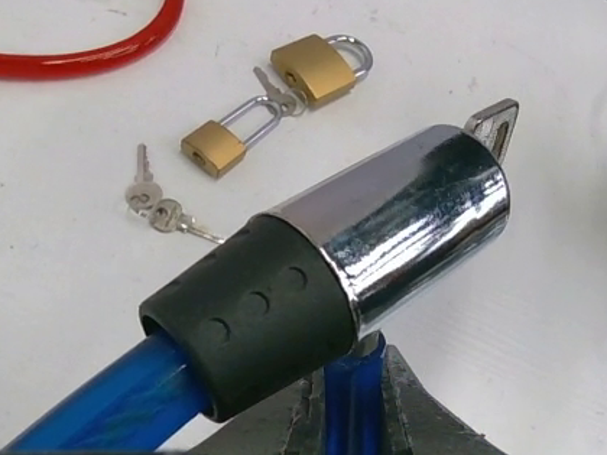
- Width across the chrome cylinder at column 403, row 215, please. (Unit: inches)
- Maybe 0.9 in.
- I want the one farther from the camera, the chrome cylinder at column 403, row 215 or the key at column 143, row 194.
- The key is farther.
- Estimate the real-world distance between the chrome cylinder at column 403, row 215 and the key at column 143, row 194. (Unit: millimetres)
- About 269 mm.
